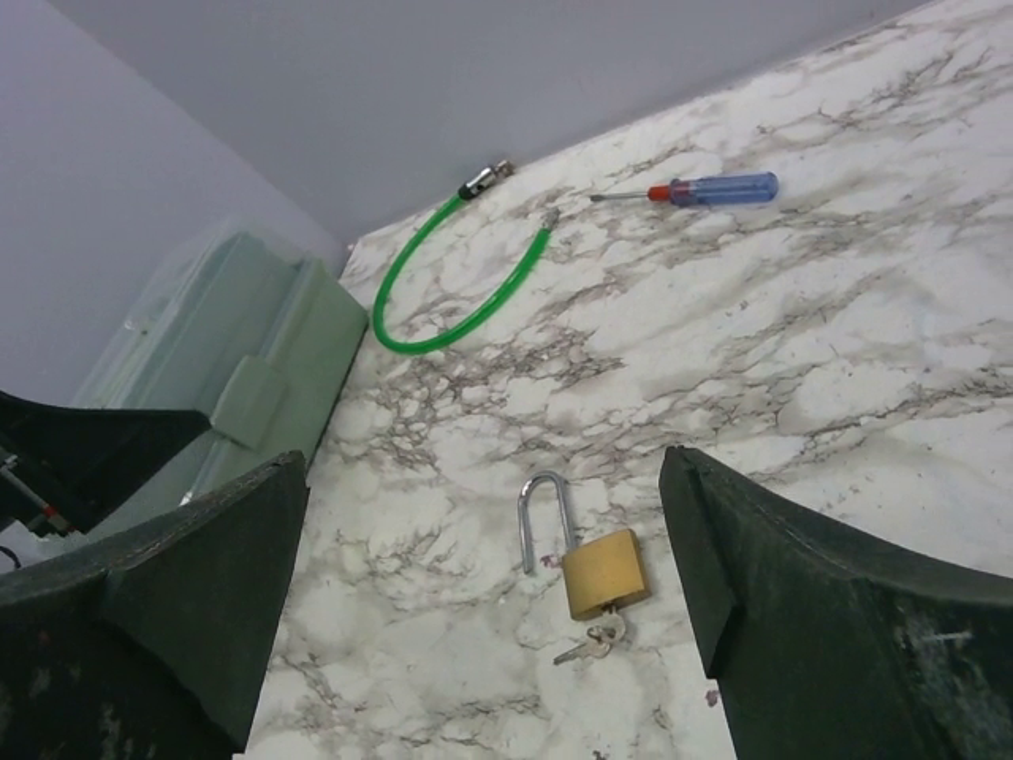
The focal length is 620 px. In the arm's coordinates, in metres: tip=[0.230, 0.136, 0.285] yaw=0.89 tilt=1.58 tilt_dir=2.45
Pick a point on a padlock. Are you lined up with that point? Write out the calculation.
Padlock: pixel (603, 570)
Where the gripper would land if it went straight down: (814, 702)
Error right in the picture ≈ -0.102 m
Error up in the picture ≈ 0.092 m
Picture right, in the arm's axes = (cos(yaw), sin(yaw)) = (cos(0.89), sin(0.89)) = (0.629, 0.777)
Picture up, in the arm's axes = (-sin(yaw), cos(yaw)) = (-0.777, 0.629)
Move = error right × picture right + error up × picture up = -0.102 × (0.629, 0.777) + 0.092 × (-0.777, 0.629) = (-0.136, -0.021) m
Target = tip + move = (0.230, 0.136) + (-0.136, -0.021) = (0.094, 0.115) m
Distance to move = √((-0.136)² + (-0.021)²) = 0.138 m
Lined up (within 0.02 m)? 0.138 ≥ 0.02, so no
